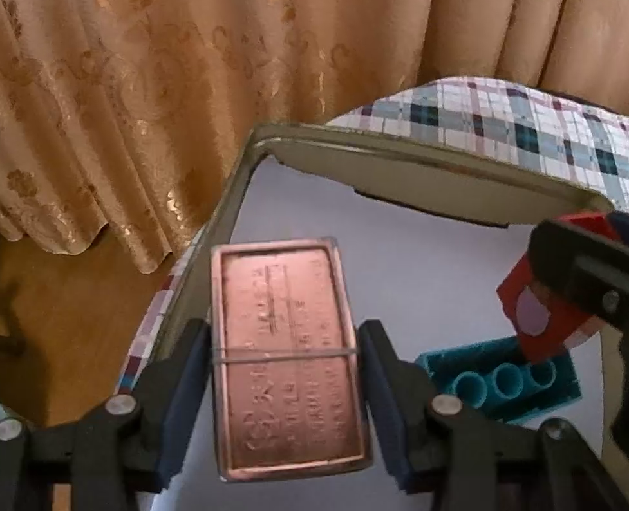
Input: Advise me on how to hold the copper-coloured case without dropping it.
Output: Grip it evenly by its two long sides and keep steady, gentle pressure on it.
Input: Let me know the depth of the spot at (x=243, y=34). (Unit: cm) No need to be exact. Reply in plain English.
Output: Somewhere near 34 cm.
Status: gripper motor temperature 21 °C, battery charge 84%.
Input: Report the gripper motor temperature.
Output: The gripper motor temperature is 21 °C.
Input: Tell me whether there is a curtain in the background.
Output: Yes, a golden patterned curtain hangs in the background.
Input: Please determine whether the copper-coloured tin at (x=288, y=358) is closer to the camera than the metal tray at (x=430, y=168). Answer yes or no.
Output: Yes.
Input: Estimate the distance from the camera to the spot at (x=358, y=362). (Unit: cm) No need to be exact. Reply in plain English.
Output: It's 11 cm away.
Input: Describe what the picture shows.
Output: A dark gripper holds a copper-coloured rectangular case above a white-lined tray containing a teal toy brick, with a red object at the right, a plaid cloth under the tray and a golden curtain behind.
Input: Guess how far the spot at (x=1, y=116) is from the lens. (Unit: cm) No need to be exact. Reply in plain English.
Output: Close to 50 cm.
